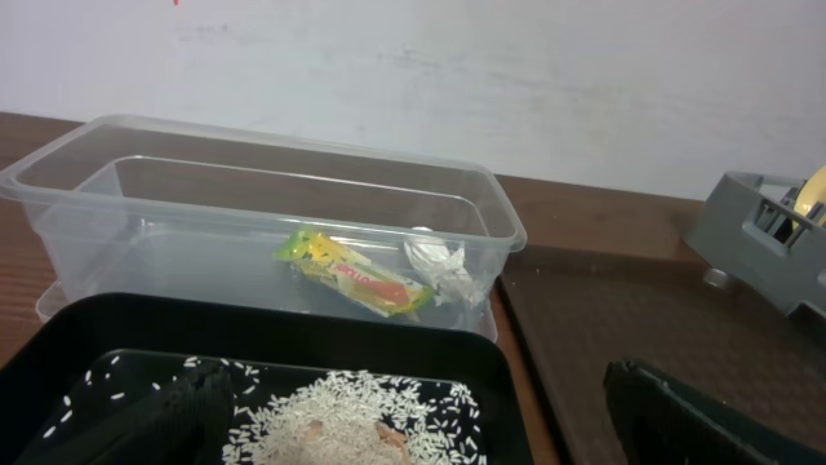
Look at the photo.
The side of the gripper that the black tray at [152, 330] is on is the left.
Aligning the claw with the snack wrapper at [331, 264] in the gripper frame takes 54 millimetres to the left and 64 millimetres down.
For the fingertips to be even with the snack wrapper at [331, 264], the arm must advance 163 millimetres.
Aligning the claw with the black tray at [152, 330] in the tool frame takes 166 millimetres to the left and 99 millimetres down.
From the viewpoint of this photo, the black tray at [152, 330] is 263 millimetres away.
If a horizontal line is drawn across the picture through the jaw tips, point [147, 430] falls below it.
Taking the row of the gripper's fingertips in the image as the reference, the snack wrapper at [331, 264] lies above it.
